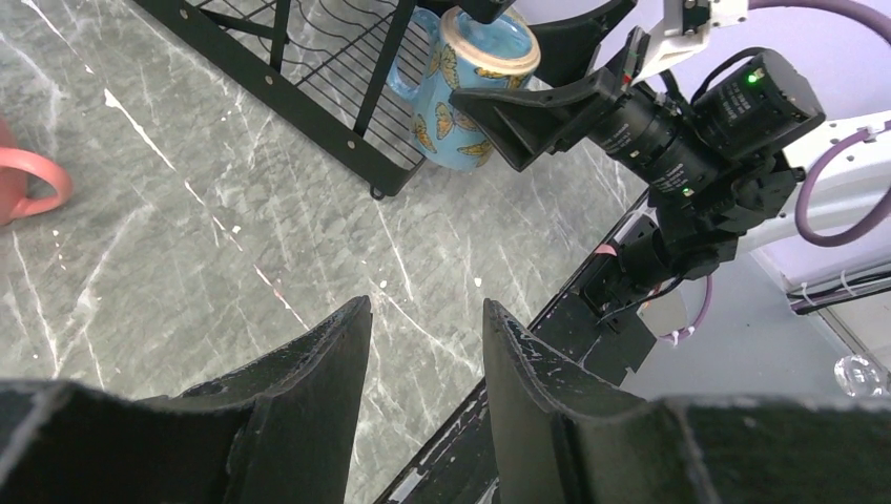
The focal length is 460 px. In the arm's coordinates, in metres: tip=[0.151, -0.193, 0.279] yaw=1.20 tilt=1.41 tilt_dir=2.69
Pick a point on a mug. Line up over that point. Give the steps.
Mug: at (483, 55)
Spot straight below the gripper: (297, 422)
Gap right in the image ~ 0.064 m
Gap up in the image ~ 0.231 m
Image right, in the arm's axes = (cos(yaw), sin(yaw)) = (cos(1.20), sin(1.20)) = (0.362, 0.932)
Image up, in the arm's axes = (-sin(yaw), cos(yaw)) = (-0.932, 0.362)
Move = gap right * image right + gap up * image up = 0.064 * (0.362, 0.932) + 0.231 * (-0.932, 0.362) = (-0.192, 0.143) m
Goal = tip + move = (0.151, -0.193) + (-0.192, 0.143) = (-0.041, -0.050) m
Distance to move = sqrt((-0.192)**2 + 0.143**2) = 0.239 m
Lined up before the move (within 0.02 m)? 0.239 >= 0.02, so no
